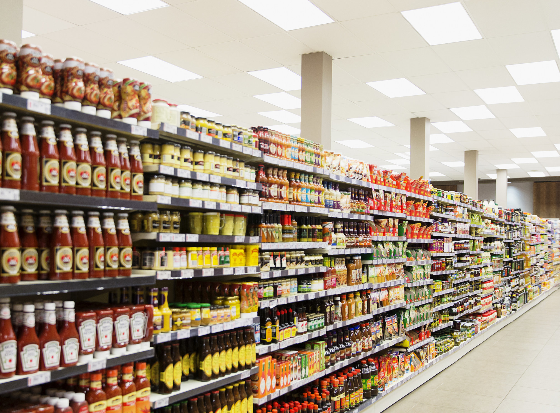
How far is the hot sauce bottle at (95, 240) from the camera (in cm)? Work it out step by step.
Edge pixels: (94, 211), (97, 277)
Actual size ≈ 32.5 cm
Apparent size = √((97 − 94)² + (277 − 211)²) = 66 px
Focal length ≈ 470 px
Distance = focal length × actual size / apparent size = 470 × 32.5 / 66 = 231.4 cm
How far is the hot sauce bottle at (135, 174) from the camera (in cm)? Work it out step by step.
Edge pixels: (135, 140), (137, 200)
Actual size ≈ 32.3 cm
Apparent size = √((137 − 135)² + (200 − 140)²) = 60 px
Distance = focal length × actual size / apparent size = 470 × 32.3 / 60 = 253.0 cm
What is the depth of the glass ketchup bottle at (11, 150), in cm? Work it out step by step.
Edge pixels: (11, 111), (11, 188)
Actual size ≈ 32.5 cm
Apparent size = 188 − 111 = 77 px
Distance = focal length × actual size / apparent size = 470 × 32.5 / 77 = 198.4 cm
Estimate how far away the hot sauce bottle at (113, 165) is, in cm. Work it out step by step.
Edge pixels: (111, 134), (114, 198)
Actual size ≈ 32.8 cm
Apparent size = √((114 − 111)² + (198 − 134)²) = 64 px
Distance = focal length × actual size / apparent size = 470 × 32.8 / 64 = 240.9 cm
